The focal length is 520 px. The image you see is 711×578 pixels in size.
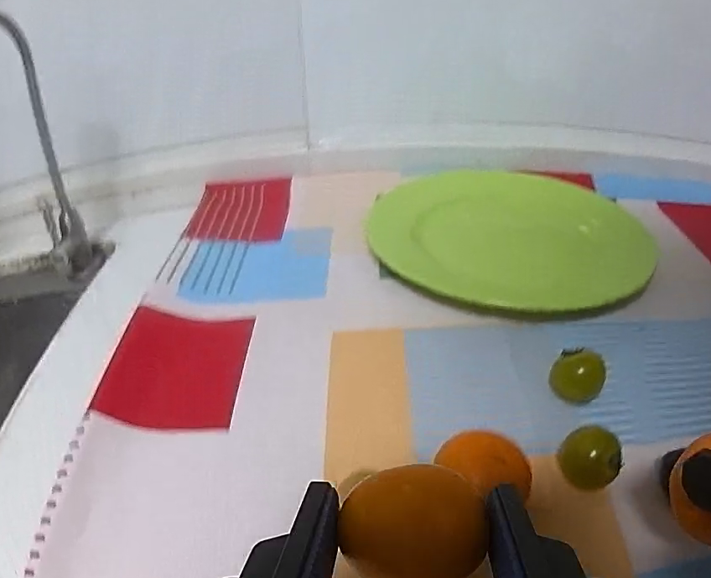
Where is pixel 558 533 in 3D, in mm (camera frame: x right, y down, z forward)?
(83, 99, 182)

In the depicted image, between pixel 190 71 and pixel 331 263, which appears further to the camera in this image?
pixel 190 71

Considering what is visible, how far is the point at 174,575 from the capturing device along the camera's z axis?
0.589ft

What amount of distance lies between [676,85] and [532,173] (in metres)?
0.19

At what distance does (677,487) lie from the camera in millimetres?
141

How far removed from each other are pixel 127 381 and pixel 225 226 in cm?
19.3

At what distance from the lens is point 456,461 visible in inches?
7.21

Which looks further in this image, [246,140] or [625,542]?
[246,140]

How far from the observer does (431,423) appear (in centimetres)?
24.2

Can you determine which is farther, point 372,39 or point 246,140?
point 246,140

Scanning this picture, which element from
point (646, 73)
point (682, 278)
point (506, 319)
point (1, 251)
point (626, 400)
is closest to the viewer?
point (626, 400)

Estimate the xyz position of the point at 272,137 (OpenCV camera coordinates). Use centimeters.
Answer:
(-8.2, -14.8, 48.4)

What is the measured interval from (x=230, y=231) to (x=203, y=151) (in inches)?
4.54

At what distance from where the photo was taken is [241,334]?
0.31 meters

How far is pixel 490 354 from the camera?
0.28 metres

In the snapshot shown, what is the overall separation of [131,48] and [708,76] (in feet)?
1.89

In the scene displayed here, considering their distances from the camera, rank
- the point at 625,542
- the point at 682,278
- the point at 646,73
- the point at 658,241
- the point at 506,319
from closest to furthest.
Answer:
the point at 625,542 → the point at 506,319 → the point at 682,278 → the point at 658,241 → the point at 646,73

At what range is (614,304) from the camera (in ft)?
1.03

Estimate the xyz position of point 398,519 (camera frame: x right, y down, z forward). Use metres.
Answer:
(0.008, 0.046, 0.096)

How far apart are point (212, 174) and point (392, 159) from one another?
0.17 m

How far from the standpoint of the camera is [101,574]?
0.581 ft

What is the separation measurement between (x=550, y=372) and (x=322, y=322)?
14.0cm

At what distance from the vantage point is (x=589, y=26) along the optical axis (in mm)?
407
